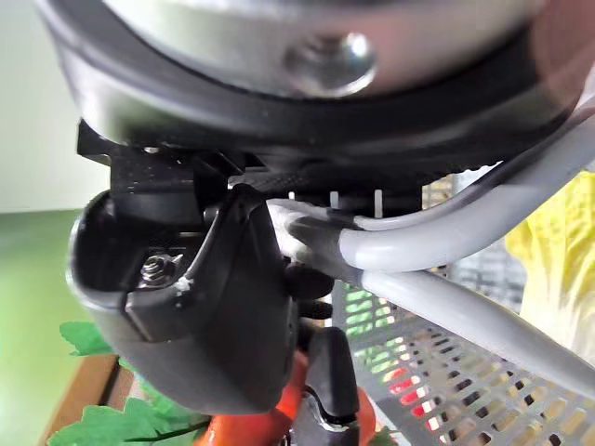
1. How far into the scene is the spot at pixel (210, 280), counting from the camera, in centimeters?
5.5
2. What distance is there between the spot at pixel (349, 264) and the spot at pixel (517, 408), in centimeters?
22.5
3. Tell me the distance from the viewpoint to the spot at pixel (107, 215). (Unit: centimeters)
6.2
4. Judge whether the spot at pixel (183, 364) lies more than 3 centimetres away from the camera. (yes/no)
Yes
